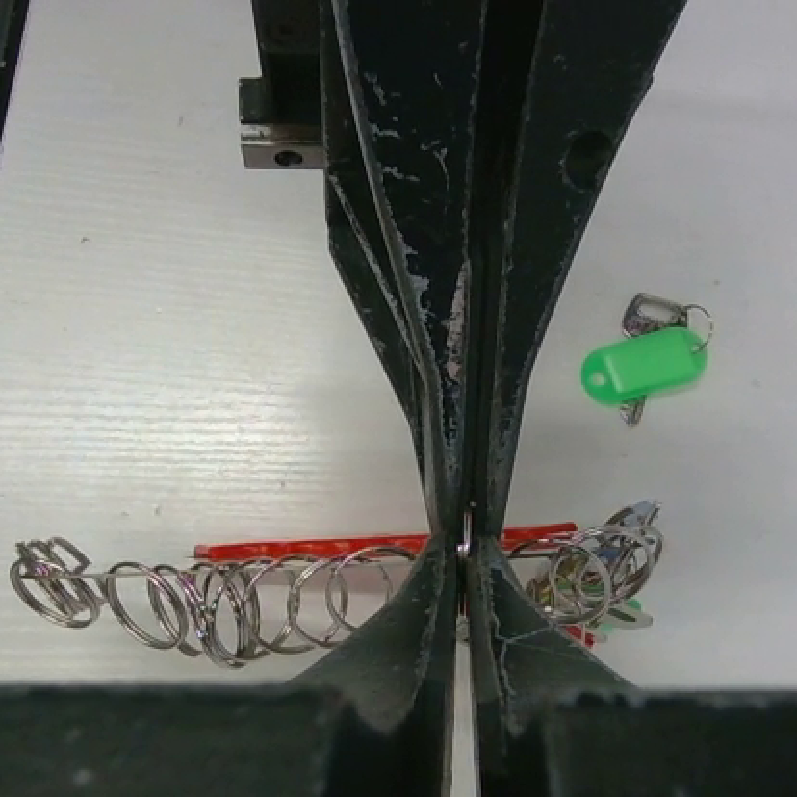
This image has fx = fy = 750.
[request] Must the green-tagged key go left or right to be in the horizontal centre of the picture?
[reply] Left
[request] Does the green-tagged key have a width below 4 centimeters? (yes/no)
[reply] Yes
